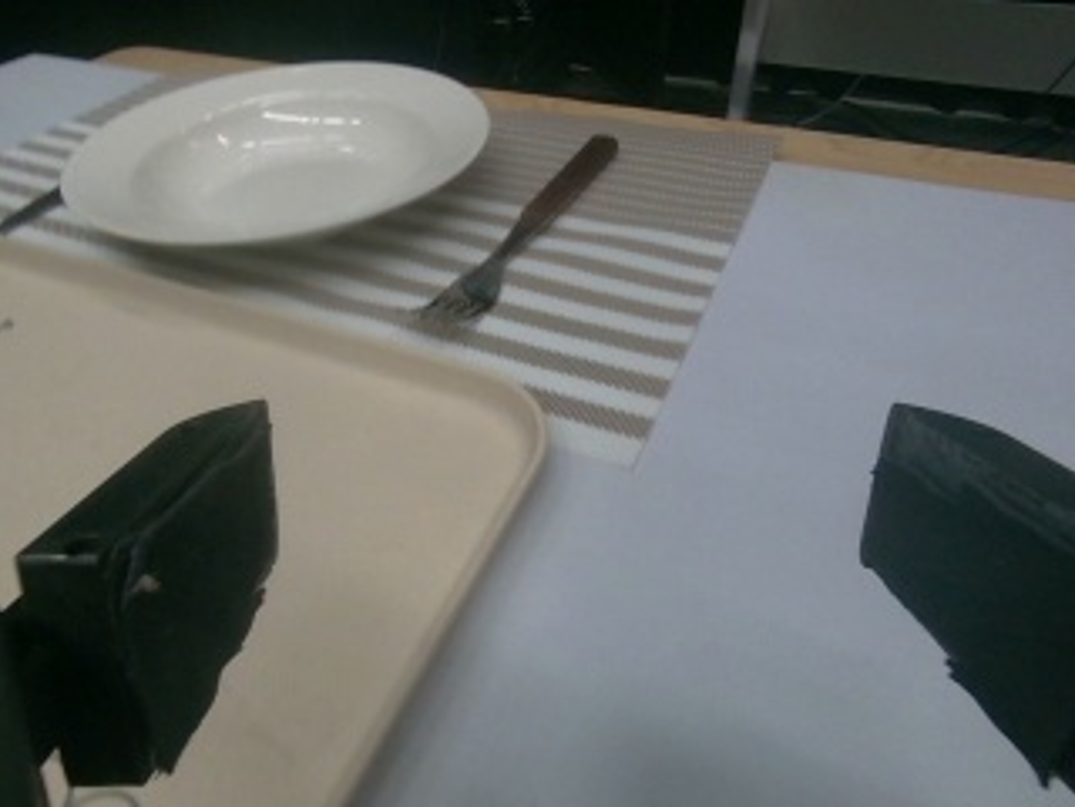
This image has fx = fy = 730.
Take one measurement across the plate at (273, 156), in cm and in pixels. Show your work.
Physical size ≈ 20.8 cm
Edge pixels: (61, 185), (490, 123)
Apparent size = sqrt((490 - 61)^2 + (185 - 123)^2) = 433 px
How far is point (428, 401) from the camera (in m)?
0.267
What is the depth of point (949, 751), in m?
0.172
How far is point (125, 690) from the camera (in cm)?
6.3
